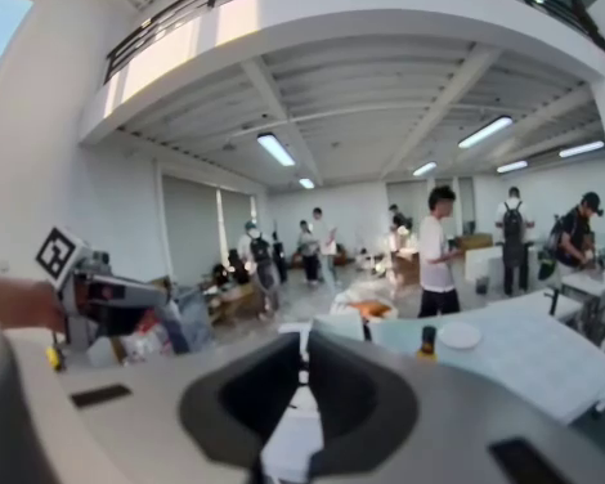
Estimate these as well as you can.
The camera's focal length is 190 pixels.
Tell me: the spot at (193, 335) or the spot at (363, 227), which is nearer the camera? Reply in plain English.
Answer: Between the spot at (363, 227) and the spot at (193, 335), the nearer to the camera turns out to be the spot at (193, 335).
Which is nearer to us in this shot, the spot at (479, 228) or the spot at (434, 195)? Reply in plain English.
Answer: Of the spot at (479, 228) and the spot at (434, 195), the camera is closer to the spot at (434, 195).
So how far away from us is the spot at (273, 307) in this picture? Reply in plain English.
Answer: The range from the camera to the spot at (273, 307) is 3.16 meters.
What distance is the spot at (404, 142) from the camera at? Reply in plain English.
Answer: Along the camera's viewing axis, the spot at (404, 142) is 3.21 meters out.
